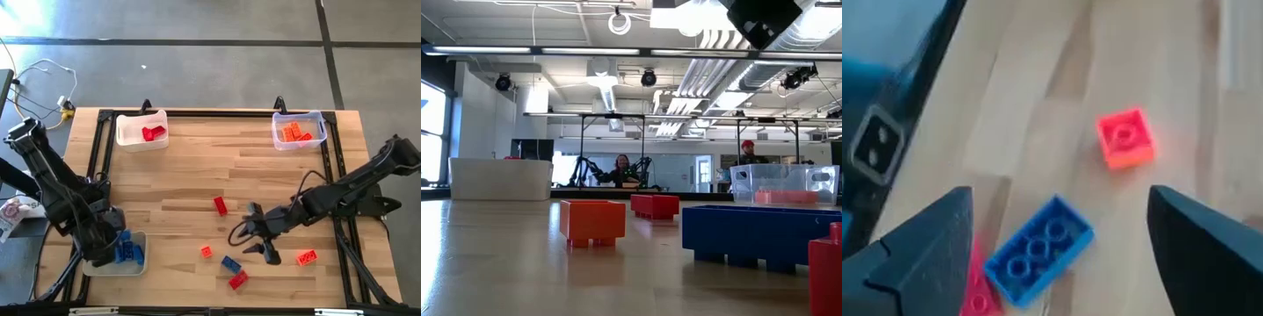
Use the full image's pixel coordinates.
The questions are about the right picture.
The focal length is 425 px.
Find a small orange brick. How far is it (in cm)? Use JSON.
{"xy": [1124, 139], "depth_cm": 28.0}
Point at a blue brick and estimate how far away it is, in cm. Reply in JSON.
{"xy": [1040, 248], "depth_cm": 25.9}
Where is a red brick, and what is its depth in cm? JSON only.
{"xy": [978, 296], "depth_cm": 24.9}
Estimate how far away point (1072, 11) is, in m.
0.371
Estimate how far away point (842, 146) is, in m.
0.286
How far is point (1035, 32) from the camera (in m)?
0.369
